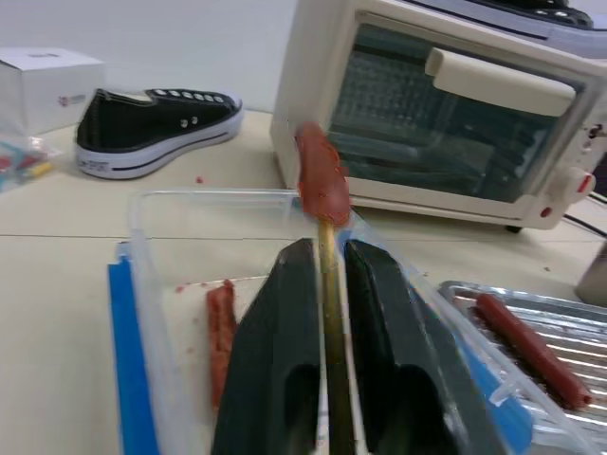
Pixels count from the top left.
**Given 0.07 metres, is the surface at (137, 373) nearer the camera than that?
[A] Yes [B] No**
B

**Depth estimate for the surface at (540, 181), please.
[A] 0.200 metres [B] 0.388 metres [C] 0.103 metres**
B

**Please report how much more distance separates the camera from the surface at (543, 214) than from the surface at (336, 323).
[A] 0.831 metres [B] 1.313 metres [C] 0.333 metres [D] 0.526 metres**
C

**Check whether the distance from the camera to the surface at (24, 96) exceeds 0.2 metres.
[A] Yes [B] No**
A

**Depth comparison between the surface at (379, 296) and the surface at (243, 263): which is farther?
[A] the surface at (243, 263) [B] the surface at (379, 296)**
A

